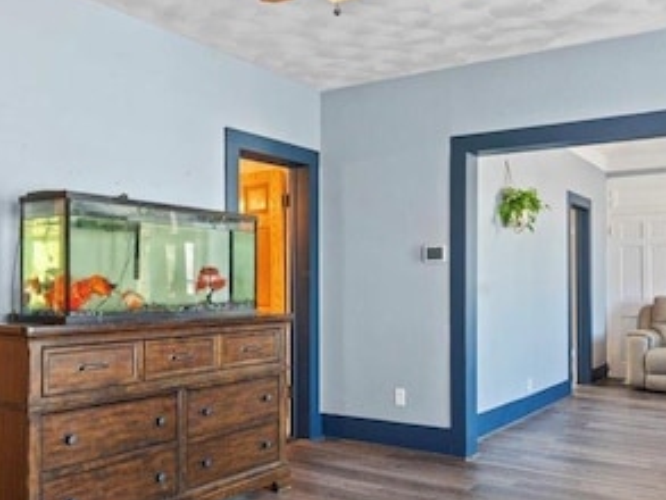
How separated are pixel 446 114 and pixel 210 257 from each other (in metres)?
1.94

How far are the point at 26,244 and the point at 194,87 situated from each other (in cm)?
149

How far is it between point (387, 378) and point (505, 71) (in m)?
2.12

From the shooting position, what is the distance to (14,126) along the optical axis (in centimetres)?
311

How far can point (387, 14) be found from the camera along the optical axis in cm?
369

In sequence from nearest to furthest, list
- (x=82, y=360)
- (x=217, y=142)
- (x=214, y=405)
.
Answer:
1. (x=82, y=360)
2. (x=214, y=405)
3. (x=217, y=142)

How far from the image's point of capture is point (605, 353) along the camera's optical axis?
8.29 meters

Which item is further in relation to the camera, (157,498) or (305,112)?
(305,112)

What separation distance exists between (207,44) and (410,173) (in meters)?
1.57

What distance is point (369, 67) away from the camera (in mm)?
4595

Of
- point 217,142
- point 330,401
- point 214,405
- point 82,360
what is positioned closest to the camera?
point 82,360

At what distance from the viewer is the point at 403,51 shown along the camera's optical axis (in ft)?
14.1

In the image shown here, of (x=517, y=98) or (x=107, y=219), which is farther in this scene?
(x=517, y=98)

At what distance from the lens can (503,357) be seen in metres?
5.32

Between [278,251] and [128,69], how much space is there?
1.85m

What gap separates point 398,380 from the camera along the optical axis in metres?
4.76

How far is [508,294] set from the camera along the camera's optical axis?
5.47 m

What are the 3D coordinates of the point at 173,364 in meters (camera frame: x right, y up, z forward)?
(-0.71, -0.51, 3.10)

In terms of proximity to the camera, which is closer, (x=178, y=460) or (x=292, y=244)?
(x=178, y=460)

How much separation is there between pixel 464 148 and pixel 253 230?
1.53 meters

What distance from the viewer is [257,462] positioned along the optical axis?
356 centimetres

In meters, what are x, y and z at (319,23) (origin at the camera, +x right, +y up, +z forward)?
(-0.08, 1.19, 3.81)

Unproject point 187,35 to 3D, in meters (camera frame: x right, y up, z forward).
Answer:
(-0.82, 1.20, 3.99)
